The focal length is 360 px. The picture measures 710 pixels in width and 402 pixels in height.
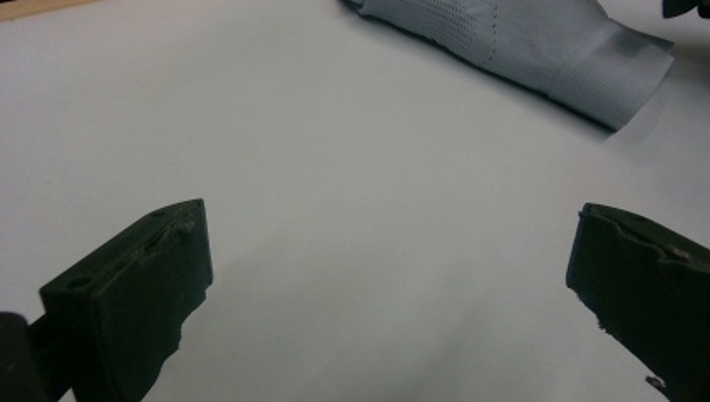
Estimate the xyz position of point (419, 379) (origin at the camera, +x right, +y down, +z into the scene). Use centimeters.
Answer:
(2.5, 6.6, 13.4)

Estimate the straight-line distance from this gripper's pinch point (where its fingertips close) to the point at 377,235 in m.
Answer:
0.065

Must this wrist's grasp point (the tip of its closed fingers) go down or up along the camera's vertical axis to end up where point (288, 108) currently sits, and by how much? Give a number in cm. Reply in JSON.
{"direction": "up", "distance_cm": 6.7}

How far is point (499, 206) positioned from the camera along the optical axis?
0.194 m

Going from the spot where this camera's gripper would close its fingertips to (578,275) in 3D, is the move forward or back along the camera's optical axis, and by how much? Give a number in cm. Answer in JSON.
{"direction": "back", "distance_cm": 2.8}

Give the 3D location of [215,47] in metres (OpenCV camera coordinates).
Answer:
(-0.108, -0.120, 0.283)

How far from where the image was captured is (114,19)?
305mm

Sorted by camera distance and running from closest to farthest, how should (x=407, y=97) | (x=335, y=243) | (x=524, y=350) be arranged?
1. (x=524, y=350)
2. (x=335, y=243)
3. (x=407, y=97)

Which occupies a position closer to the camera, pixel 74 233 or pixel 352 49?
pixel 74 233

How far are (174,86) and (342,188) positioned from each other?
5.71 inches

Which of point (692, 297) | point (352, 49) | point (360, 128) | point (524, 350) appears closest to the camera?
point (692, 297)

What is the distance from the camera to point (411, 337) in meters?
0.144

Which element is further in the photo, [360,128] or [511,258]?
[360,128]

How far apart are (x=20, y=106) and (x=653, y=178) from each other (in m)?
0.390

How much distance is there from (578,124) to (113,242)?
28.0cm

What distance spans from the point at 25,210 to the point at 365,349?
171 mm

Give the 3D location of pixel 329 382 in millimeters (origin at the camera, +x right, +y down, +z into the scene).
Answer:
(-9, 66, 131)

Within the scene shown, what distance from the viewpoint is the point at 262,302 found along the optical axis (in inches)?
5.89

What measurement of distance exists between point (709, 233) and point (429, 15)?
232 mm

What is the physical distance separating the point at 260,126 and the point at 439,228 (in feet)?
0.408

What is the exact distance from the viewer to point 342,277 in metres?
0.160

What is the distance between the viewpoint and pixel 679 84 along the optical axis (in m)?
0.304

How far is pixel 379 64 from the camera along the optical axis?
0.284 m

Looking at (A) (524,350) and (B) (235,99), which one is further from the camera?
(B) (235,99)

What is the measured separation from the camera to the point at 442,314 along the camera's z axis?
152 mm

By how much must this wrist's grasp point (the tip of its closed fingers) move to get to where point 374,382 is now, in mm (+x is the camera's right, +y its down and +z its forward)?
(-3, 60, 19)

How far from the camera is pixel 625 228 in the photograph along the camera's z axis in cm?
7.4
